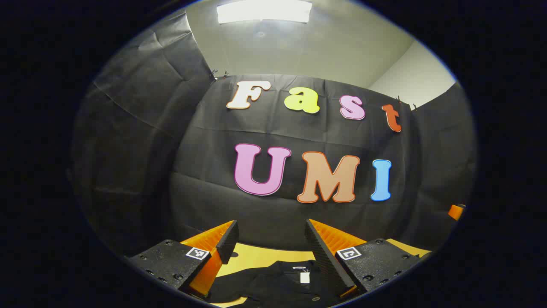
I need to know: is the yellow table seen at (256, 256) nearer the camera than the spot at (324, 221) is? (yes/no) Yes.
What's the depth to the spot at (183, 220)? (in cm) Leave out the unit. 56.9
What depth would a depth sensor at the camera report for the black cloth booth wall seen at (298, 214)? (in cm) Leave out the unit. 59.3
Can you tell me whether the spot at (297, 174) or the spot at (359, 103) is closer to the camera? spot at (297, 174)
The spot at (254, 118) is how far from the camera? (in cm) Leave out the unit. 78.8
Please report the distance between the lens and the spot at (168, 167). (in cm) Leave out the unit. 63.2
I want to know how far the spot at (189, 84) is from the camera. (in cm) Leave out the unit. 67.2
